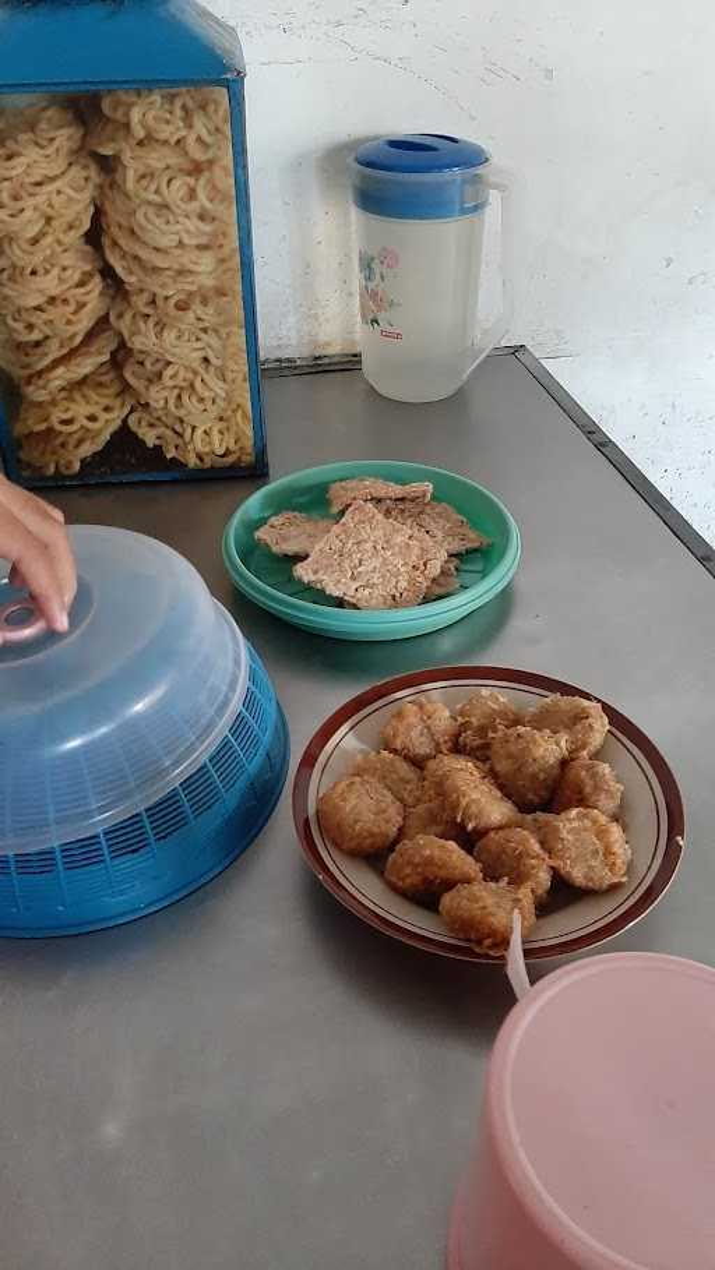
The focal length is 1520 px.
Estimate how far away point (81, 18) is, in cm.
106.5
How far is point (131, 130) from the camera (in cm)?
110.6
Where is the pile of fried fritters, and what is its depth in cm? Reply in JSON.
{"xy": [483, 810], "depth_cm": 91.8}
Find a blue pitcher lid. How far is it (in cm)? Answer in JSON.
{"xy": [421, 177], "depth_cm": 123.9}
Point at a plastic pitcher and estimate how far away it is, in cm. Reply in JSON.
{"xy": [425, 261], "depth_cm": 131.1}
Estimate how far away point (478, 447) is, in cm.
132.7
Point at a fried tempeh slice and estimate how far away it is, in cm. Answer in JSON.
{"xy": [373, 561], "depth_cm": 111.6}
